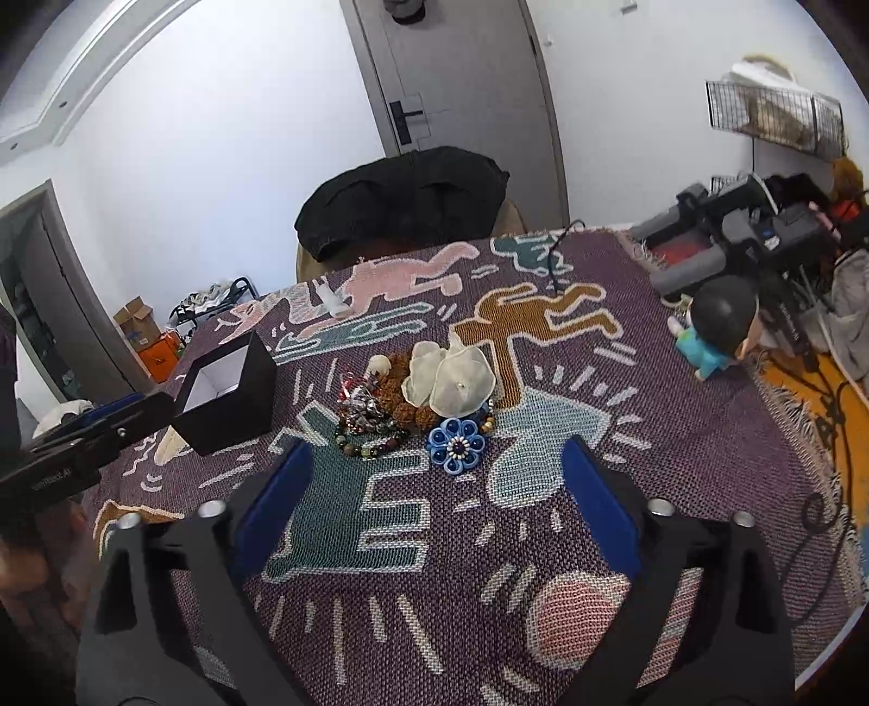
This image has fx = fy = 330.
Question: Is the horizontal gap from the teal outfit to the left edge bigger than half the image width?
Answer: yes

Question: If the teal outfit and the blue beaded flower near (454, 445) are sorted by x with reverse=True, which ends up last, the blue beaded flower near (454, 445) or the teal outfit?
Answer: the blue beaded flower

